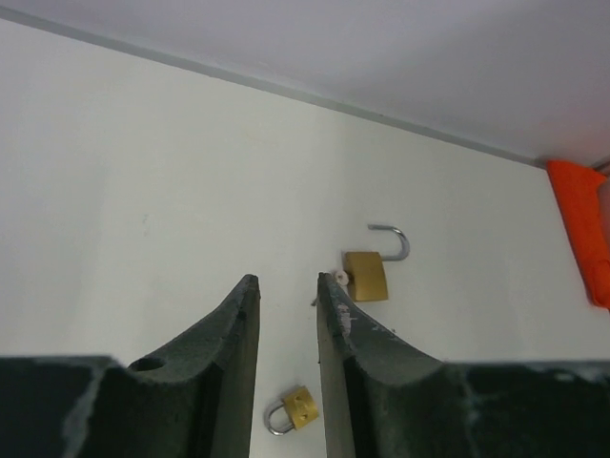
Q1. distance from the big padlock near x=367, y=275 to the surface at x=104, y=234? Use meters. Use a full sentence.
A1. The surface at x=104, y=234 lies at a distance from the big padlock near x=367, y=275 of about 0.326 m.

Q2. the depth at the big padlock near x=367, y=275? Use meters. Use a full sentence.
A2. The big padlock near x=367, y=275 is at a depth of 0.548 m.

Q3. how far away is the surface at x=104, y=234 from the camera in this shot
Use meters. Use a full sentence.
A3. From the viewpoint of this photo, the surface at x=104, y=234 is 0.456 m away.

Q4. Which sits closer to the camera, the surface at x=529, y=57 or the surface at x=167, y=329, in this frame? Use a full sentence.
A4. Of the surface at x=529, y=57 and the surface at x=167, y=329, the one in front from the camera's view is the surface at x=167, y=329.

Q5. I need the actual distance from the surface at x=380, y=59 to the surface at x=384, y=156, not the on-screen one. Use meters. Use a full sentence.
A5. The direct distance between the surface at x=380, y=59 and the surface at x=384, y=156 works out to 0.146 m.

